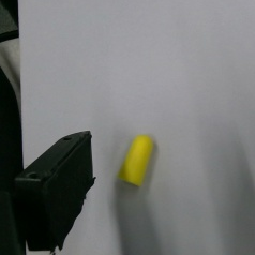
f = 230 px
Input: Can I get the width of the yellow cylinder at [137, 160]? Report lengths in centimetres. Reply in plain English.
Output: My estimate is 1.2 cm.
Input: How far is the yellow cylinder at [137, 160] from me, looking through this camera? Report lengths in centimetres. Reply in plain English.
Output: 11.2 cm.
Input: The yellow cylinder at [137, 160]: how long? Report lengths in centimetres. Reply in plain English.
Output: I'd put the yellow cylinder at [137, 160] at 2.4 cm.
